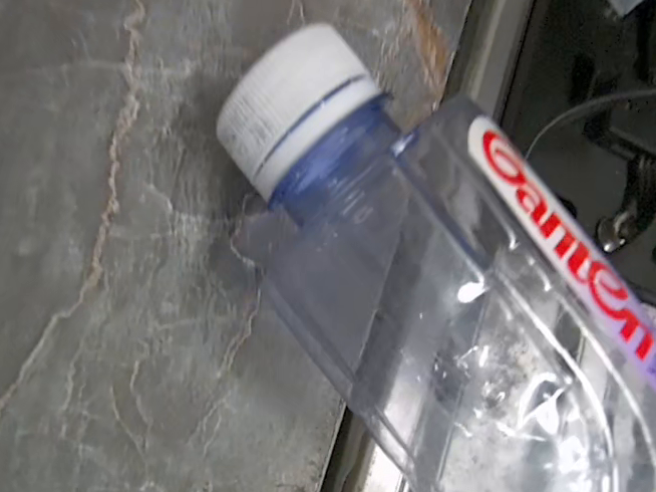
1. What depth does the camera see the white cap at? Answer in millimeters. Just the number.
143
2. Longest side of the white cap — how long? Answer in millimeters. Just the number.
34
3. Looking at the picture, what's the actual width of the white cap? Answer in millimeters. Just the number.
21
